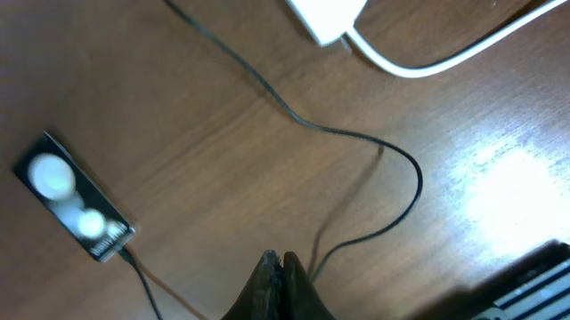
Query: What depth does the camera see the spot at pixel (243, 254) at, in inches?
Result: 13.8 inches
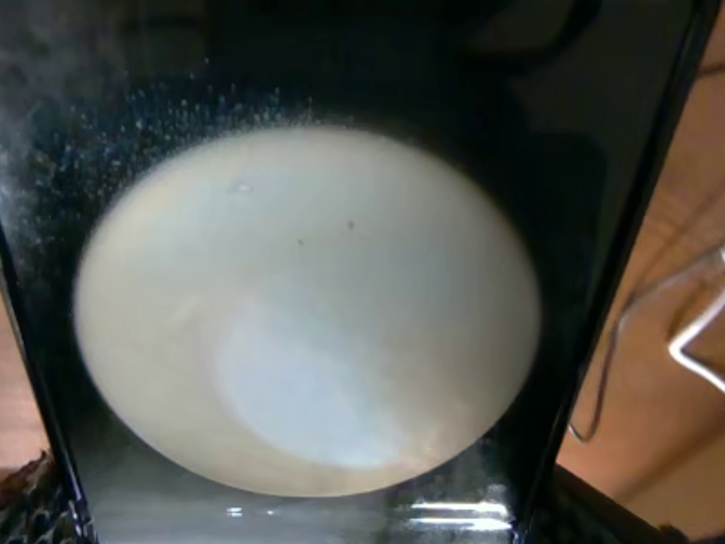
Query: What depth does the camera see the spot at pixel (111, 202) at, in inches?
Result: 2.6 inches
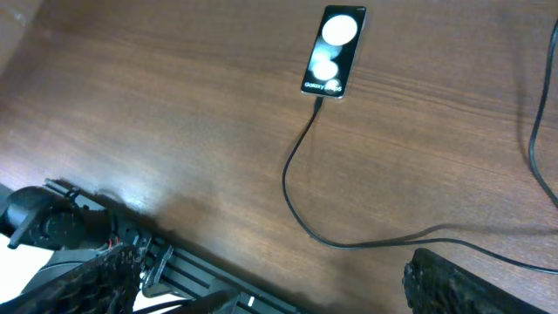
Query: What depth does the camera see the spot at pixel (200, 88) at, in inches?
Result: 20.8 inches
